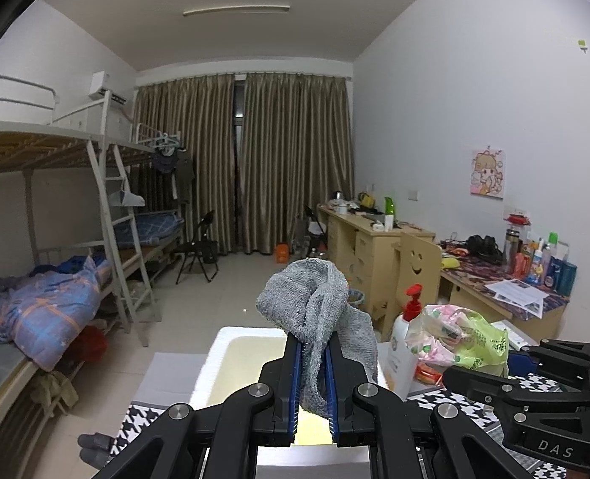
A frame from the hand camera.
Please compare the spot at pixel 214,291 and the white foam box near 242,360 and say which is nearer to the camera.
The white foam box near 242,360.
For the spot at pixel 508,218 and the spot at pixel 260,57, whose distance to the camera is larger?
The spot at pixel 260,57.
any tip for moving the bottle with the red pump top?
Grip the body, keep it upright, don't press the pump
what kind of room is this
A dorm room with bunk beds and desks
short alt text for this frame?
Robot gripper holding a grey cloth in a dorm room
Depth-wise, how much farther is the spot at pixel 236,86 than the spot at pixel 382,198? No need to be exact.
0.5 m.
